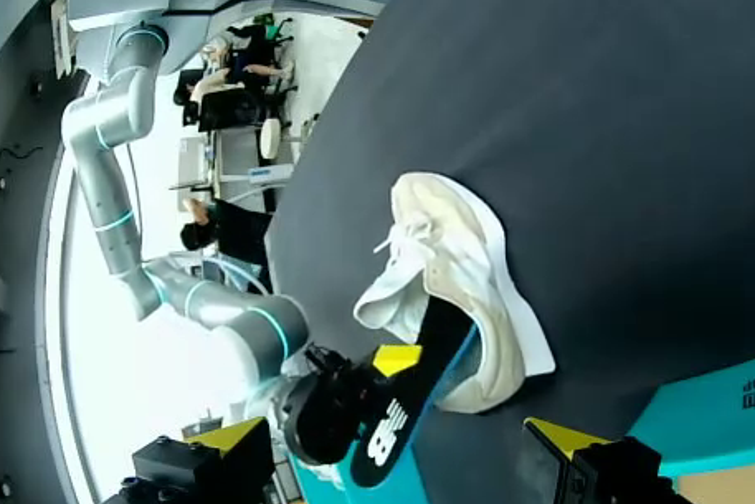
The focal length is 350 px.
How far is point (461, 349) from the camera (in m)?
0.312
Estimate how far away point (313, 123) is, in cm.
253.9
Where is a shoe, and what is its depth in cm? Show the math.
Location: (445, 242)
Opposite edges: (391, 230), (529, 374)
Size in pixels = √((529 − 391)² + (374 − 230)²) = 199 px
True size ≈ 20.1 cm
Distance = focal length × true size ÷ size in pixels = 350 × 20.1 ÷ 199 = 35.4 cm
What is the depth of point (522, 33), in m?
0.280
